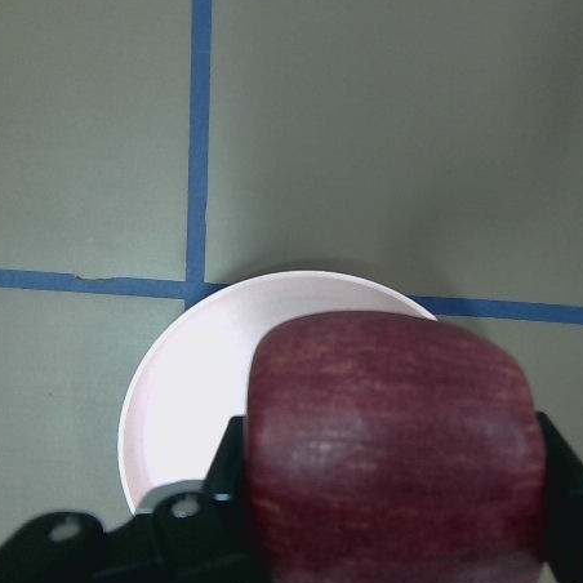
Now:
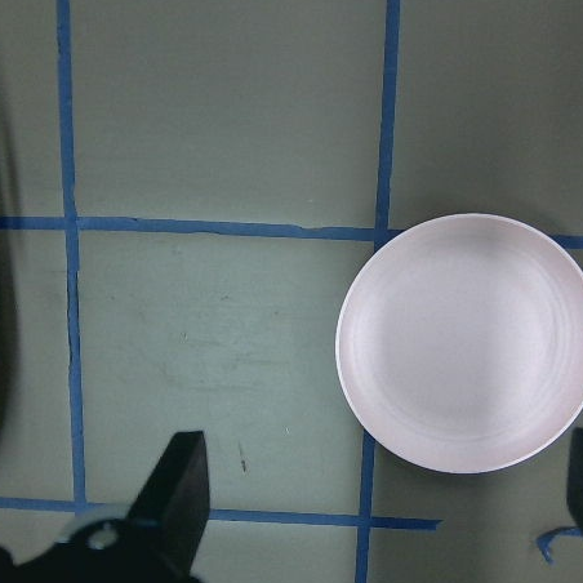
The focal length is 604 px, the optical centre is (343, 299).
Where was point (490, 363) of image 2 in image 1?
hidden
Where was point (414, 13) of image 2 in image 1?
out of view
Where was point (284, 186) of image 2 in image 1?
[51, 217]
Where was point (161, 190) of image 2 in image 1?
out of view
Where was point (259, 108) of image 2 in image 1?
[10, 103]
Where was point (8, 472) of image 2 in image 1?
out of view
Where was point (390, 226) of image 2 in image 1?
[206, 279]
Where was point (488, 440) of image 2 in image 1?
hidden
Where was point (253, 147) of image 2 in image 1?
[3, 160]
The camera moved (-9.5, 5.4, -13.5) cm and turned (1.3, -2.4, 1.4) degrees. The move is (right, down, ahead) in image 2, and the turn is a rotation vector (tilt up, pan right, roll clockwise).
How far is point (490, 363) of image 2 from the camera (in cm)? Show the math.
Match in image 1: hidden, so can't triangulate
Estimated depth: about 47.3 cm
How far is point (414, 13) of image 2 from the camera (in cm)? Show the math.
Match in image 1: out of view, so can't triangulate
Estimated depth: about 43.2 cm
